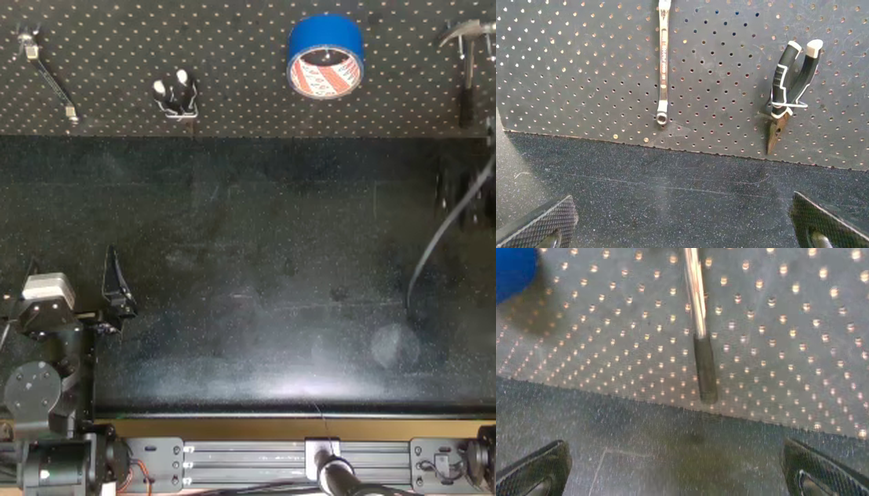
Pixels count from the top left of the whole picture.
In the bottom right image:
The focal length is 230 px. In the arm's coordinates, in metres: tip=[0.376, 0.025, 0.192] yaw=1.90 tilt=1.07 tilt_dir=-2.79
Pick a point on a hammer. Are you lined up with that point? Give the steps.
Hammer: at (699, 331)
Where the gripper would land if lowered vertically: (680, 489)
Error right in the image ≈ 0.016 m
Error up in the image ≈ 0.115 m
Image right, in the arm's axes = (cos(yaw), sin(yaw)) = (cos(1.90), sin(1.90)) = (-0.323, 0.946)
Image up, in the arm's axes = (-sin(yaw), cos(yaw)) = (-0.946, -0.323)
Move = error right * image right + error up * image up = 0.016 * (-0.323, 0.946) + 0.115 * (-0.946, -0.323) = (-0.114, -0.022) m
Goal = tip + move = (0.376, 0.025) + (-0.114, -0.022) = (0.262, 0.003) m
Distance to move = sqrt((-0.114)^2 + (-0.022)^2) = 0.116 m
Lined up (within 0.02 m)? 0.116 >= 0.02, so no
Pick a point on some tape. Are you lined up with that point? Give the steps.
Tape: at (498, 272)
Where the gripper would land if lowered vertically: (680, 489)
Error right in the image ≈ -0.122 m
Error up in the image ≈ 0.107 m
Image right, in the arm's axes = (cos(yaw), sin(yaw)) = (cos(1.90), sin(1.90)) = (-0.323, 0.946)
Image up, in the arm's axes = (-sin(yaw), cos(yaw)) = (-0.946, -0.323)
Move = error right * image right + error up * image up = -0.122 * (-0.323, 0.946) + 0.107 * (-0.946, -0.323) = (-0.062, -0.150) m
Goal = tip + move = (0.376, 0.025) + (-0.062, -0.150) = (0.314, -0.125) m
Distance to move = sqrt((-0.062)^2 + (-0.150)^2) = 0.162 m
Lined up (within 0.02 m)? 0.162 >= 0.02, so no
